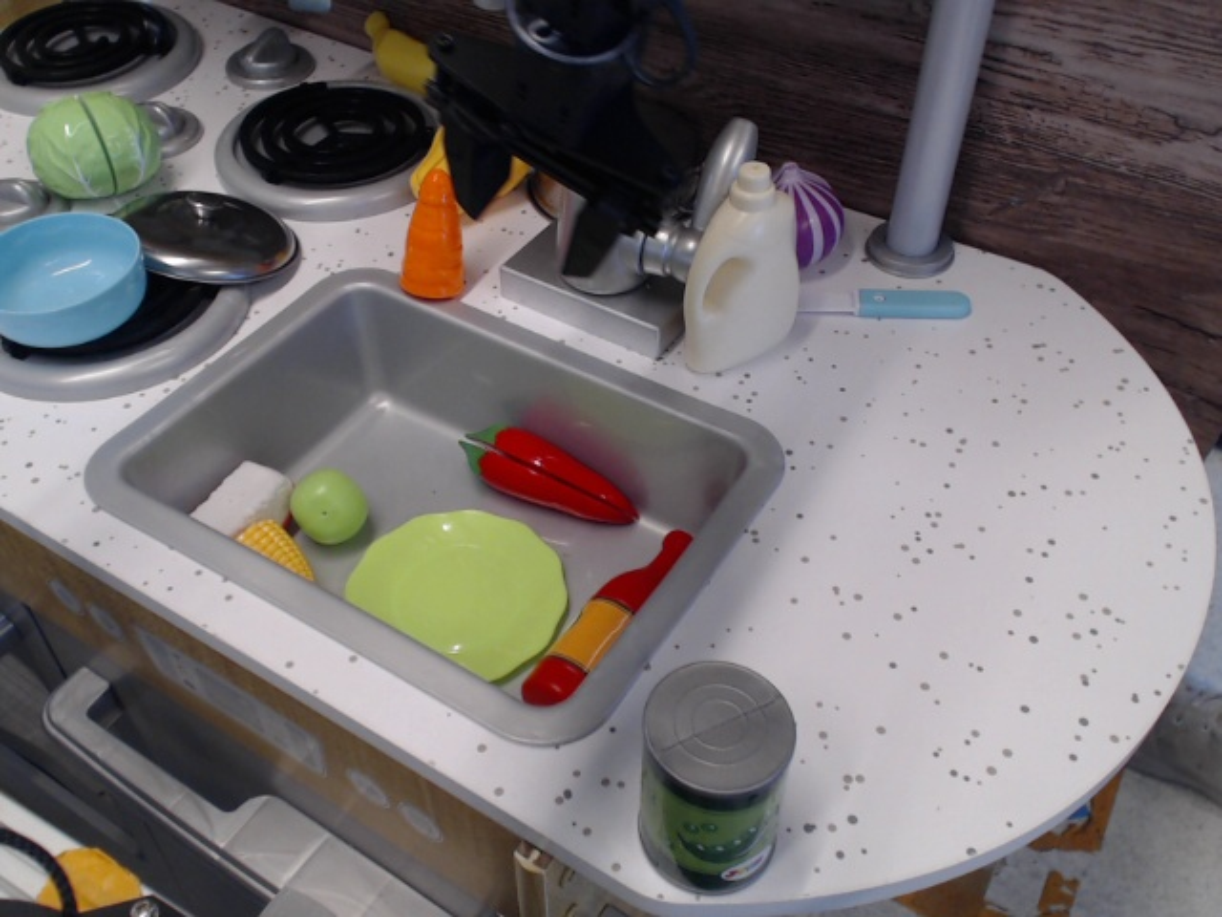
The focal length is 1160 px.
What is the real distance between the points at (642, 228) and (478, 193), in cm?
7.7
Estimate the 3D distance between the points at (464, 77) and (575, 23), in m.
0.068
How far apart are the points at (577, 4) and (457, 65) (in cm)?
7.6
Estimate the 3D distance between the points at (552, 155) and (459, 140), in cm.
3.5
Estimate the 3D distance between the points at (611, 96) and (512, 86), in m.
0.037
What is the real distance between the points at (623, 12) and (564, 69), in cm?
2.6
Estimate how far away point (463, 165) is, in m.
0.434
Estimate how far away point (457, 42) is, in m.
0.412
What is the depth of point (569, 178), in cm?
42.2
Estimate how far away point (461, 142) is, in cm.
42.4
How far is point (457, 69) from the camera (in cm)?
40.6
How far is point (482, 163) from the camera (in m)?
0.442
